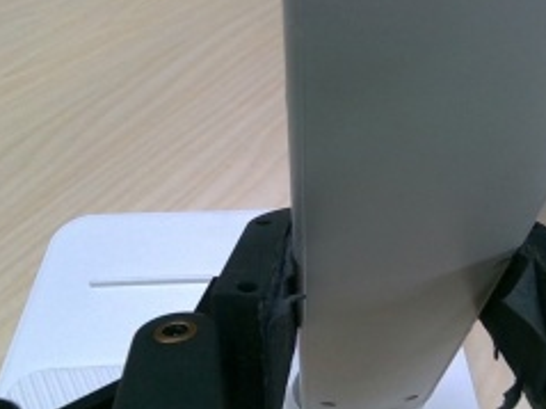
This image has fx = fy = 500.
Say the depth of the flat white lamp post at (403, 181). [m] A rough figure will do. That's 0.07m.
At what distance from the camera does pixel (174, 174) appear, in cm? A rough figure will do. Estimated at 27cm.
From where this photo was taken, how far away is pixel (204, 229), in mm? Looks like 241mm.
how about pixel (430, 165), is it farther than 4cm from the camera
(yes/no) Yes
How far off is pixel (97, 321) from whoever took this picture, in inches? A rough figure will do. Its depth is about 8in.
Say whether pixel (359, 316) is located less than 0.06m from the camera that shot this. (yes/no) No
